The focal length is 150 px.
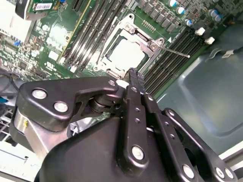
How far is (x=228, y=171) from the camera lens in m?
0.083

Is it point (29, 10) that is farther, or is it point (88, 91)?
point (29, 10)

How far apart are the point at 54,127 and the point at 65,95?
0.056 ft

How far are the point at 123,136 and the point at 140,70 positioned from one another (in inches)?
7.21

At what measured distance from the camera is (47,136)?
0.218ft

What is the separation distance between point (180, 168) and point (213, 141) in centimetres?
10.2

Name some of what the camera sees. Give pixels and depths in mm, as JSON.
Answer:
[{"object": "cpu", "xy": [125, 53], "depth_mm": 225}, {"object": "thin metal lever", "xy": [175, 52], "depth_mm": 224}]

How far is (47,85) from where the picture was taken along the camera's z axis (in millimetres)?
78

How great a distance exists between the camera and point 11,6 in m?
0.197

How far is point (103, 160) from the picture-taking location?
0.061 meters

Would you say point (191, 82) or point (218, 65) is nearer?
point (218, 65)

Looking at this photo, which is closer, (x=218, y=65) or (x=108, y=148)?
(x=108, y=148)

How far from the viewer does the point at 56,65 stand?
0.246 meters

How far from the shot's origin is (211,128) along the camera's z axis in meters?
0.154

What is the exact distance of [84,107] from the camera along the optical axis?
0.101 metres

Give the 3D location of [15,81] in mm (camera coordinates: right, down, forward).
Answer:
(-190, -16, 268)

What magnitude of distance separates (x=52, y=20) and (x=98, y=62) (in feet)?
0.284

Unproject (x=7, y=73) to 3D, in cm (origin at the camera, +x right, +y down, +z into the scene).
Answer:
(-19.2, -2.8, 25.1)
